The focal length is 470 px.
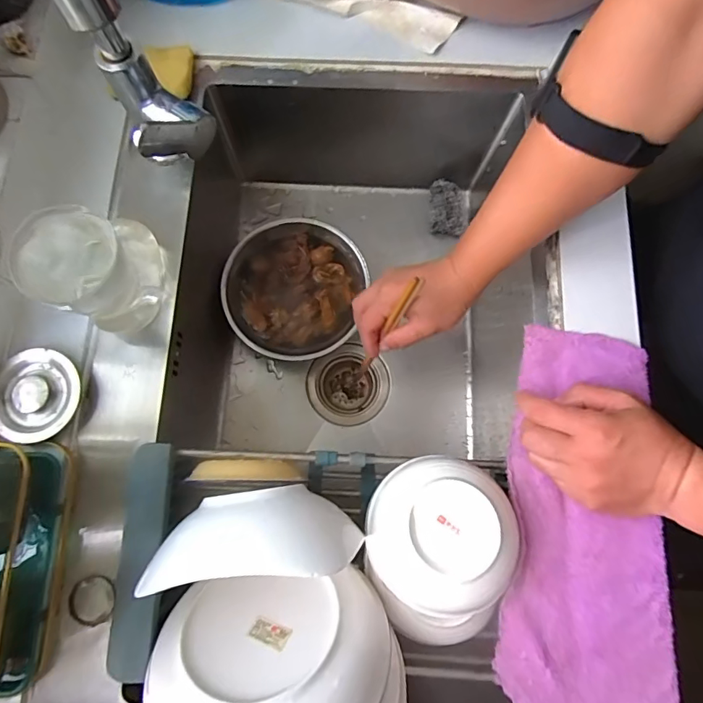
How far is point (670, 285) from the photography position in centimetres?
49.6

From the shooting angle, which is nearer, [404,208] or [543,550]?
[543,550]

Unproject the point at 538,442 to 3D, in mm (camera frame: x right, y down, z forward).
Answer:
(155, 75, 404)

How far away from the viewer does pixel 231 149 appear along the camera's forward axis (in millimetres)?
613

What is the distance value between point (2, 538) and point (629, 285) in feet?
1.921

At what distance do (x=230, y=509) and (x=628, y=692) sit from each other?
1.145ft

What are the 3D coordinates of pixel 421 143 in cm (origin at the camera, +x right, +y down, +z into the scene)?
(9.1, -27.4, 61.9)

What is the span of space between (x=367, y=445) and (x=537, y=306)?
10.87 inches

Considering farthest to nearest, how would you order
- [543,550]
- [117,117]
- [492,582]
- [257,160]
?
[257,160] > [117,117] > [543,550] > [492,582]

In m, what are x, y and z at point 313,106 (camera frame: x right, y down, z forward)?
(-0.045, -0.289, 0.550)

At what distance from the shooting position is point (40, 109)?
0.456m

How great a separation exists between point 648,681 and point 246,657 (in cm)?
32.0

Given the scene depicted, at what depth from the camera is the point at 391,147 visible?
62.5cm

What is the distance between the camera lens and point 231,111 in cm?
55.2

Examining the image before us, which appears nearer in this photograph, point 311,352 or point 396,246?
point 311,352

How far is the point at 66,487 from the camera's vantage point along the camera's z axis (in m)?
0.419

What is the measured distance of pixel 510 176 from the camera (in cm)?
40.8

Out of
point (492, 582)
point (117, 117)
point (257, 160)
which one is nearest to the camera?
point (492, 582)

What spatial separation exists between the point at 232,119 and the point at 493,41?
1.017 feet

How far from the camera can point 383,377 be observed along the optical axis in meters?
0.651

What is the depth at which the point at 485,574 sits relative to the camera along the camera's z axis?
1.212ft

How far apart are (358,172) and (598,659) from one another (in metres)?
0.595
